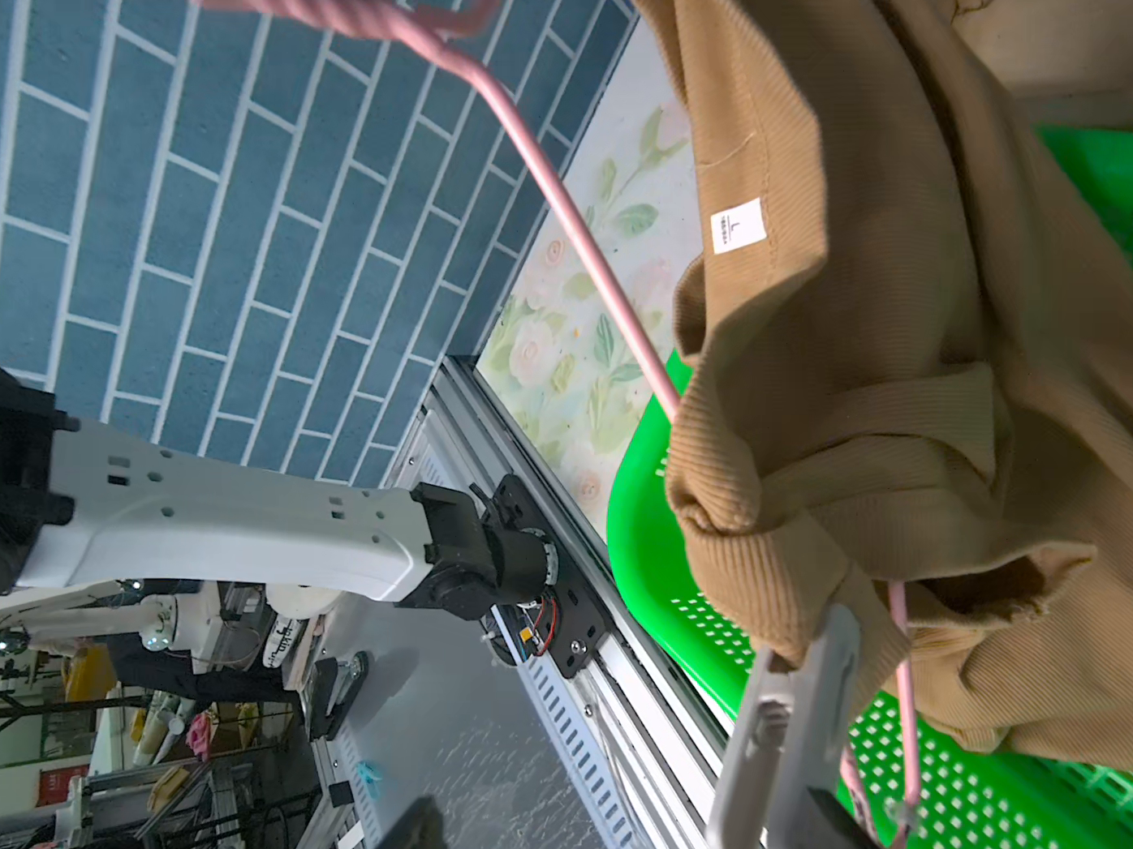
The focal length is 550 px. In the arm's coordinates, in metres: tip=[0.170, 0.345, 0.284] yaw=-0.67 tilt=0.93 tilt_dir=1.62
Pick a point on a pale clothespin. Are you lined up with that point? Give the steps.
Pale clothespin: at (774, 742)
Going straight down, the gripper lands at: (919, 691)
Error right in the picture ≈ 0.018 m (measured parallel to the ground, though from here the point appears left of the landing spot)
Error up in the picture ≈ 0.010 m (measured parallel to the ground, though from here the point appears below the landing spot)
Picture right, in the arm's axes = (cos(yaw), sin(yaw)) = (cos(-0.67), sin(-0.67)) = (0.784, -0.621)
Picture up, in the arm's axes = (-sin(yaw), cos(yaw)) = (0.621, 0.784)
Move = error right × picture right + error up × picture up = 0.018 × (0.784, -0.621) + 0.010 × (0.621, 0.784) = (0.020, -0.003) m
New position = tip + move = (0.170, 0.345) + (0.020, -0.003) = (0.190, 0.342) m
Distance to move = √(0.020² + (-0.003)²) = 0.02022 m
Lined up (within 0.02 m)? 0.02022 ≥ 0.02, so no
